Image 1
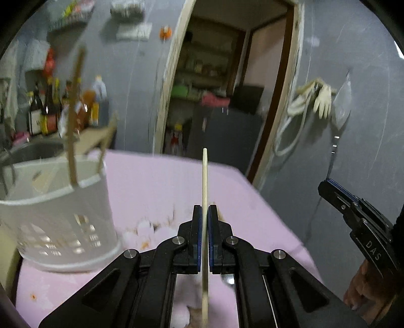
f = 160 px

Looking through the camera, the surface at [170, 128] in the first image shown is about 188.8 cm away.
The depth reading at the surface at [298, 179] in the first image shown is 83.7 cm.
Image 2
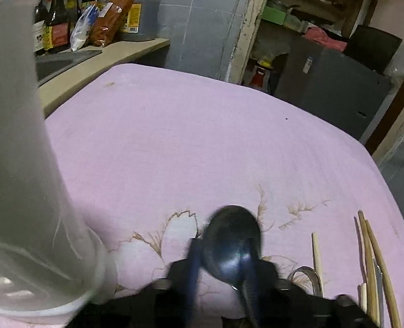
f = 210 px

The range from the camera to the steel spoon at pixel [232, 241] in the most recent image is 10.6 cm.
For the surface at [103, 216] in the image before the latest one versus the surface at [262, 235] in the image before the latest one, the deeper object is the surface at [262, 235] in the image before the latest one.
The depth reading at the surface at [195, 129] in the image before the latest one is 146.8 cm.
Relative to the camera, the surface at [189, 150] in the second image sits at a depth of 18.4 cm.
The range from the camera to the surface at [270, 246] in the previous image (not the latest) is 23.4 cm.
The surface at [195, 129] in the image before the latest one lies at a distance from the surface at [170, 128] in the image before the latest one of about 55.4 cm.
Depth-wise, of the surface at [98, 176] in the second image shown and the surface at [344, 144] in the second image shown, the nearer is the surface at [98, 176] in the second image shown.
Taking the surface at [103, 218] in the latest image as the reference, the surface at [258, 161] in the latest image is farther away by 6.2 cm.
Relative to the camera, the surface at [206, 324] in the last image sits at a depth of 8.7 cm.
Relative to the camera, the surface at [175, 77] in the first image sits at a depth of 171.7 cm.
